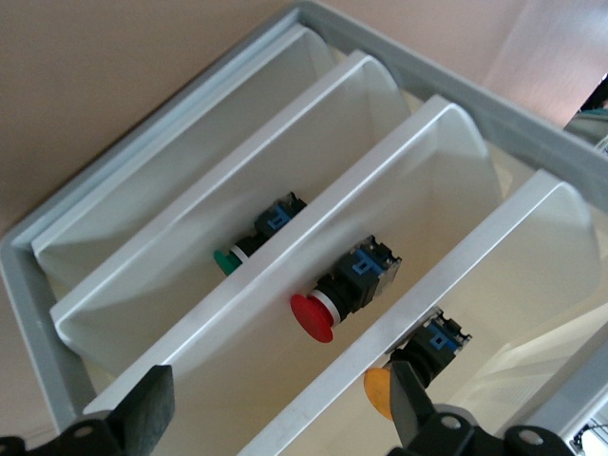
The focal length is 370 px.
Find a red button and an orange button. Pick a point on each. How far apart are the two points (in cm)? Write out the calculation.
Red button: at (313, 317), depth ≈ 23.8 cm
Orange button: at (380, 391), depth ≈ 22.9 cm
Offset across the image ≈ 6.1 cm
Depth offset = 23.8 - 22.9 = 0.9 cm
Straight-line distance = √(offset across the image² + depth offset²) = √(6.1² + 0.9²) = 6.2 cm
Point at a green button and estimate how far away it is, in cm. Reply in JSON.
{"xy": [228, 261], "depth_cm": 26.7}
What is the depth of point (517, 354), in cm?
34.2
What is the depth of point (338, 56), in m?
0.259
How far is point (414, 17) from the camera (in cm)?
37.6
